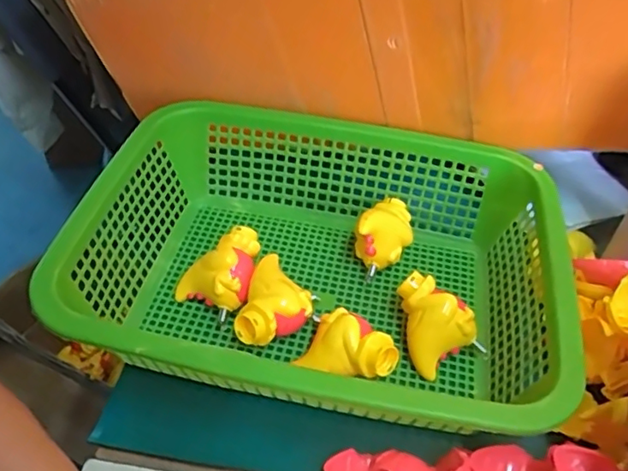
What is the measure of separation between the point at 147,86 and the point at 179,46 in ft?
0.18

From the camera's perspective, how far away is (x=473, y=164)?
0.51 m

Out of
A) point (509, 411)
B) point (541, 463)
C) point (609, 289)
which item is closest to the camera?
point (509, 411)

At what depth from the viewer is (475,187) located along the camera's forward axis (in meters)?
0.52

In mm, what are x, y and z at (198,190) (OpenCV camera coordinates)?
(-109, -43, 555)

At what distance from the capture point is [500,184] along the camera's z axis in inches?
19.92

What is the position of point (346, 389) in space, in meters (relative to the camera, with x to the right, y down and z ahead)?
(0.019, 0.088, 0.336)

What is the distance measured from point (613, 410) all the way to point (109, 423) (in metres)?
0.35

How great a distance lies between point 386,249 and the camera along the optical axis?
0.49 meters

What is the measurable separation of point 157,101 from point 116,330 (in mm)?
289

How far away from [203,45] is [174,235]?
0.17 metres

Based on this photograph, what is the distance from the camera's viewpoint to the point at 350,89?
1.702ft

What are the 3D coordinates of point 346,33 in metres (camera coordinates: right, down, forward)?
(0.027, -0.163, 0.474)

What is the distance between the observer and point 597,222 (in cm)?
55.3

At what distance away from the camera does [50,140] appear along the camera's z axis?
1.15m

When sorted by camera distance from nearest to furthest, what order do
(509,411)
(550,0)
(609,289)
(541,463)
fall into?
(509,411)
(541,463)
(550,0)
(609,289)

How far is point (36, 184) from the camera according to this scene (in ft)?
7.41

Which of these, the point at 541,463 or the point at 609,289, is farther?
the point at 609,289

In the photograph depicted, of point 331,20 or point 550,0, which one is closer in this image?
point 550,0

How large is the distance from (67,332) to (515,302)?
12.55 inches

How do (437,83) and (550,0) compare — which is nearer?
(550,0)

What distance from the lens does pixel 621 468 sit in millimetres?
336

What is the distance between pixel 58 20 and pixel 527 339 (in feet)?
2.84
